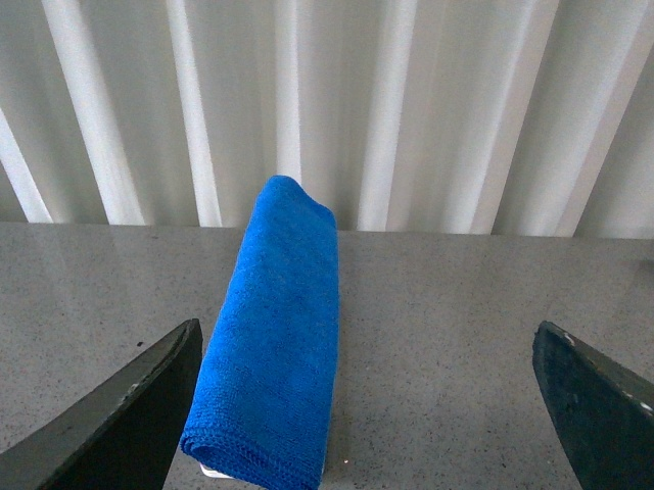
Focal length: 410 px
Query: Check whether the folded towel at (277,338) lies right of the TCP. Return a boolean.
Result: false
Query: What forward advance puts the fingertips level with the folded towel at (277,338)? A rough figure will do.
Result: 0.17 meters from the fingertips.
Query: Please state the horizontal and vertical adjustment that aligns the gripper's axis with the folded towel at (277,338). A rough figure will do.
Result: You'd move 0.05 meters left and 0.15 meters down.
